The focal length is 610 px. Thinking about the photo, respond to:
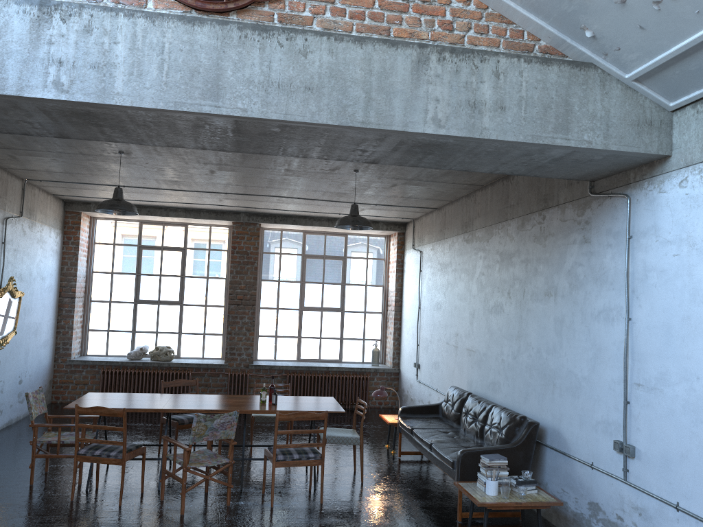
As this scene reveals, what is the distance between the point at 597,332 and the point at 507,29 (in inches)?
111

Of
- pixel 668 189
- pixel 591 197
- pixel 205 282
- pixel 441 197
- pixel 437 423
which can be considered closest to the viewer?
pixel 668 189

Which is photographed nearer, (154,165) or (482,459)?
(482,459)

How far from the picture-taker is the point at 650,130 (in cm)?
472

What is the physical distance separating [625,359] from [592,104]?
2.13 metres

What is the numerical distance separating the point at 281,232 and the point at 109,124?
875 cm

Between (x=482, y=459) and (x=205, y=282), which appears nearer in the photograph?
(x=482, y=459)

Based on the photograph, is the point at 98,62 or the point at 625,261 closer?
the point at 98,62

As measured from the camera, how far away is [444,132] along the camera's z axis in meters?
4.44

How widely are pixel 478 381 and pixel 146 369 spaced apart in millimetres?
6719

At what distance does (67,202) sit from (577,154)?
10.1 m

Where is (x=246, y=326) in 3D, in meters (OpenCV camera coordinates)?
(-2.12, 1.29, 12.32)

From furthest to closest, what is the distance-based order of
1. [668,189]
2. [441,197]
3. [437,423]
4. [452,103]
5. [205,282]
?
1. [205,282]
2. [441,197]
3. [437,423]
4. [668,189]
5. [452,103]

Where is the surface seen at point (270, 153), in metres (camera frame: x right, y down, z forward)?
(-0.70, -0.95, 5.24)

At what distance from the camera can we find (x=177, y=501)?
640cm

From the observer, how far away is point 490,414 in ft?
23.2

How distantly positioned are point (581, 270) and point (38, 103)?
4.87 meters

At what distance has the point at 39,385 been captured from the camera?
1094cm

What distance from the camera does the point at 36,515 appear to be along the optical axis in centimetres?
584

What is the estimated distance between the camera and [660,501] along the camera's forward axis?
467 cm

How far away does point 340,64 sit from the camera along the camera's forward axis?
4339mm

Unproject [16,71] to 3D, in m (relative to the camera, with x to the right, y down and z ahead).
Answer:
(-2.19, -1.26, 3.98)

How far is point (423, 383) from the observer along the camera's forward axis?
1095 centimetres
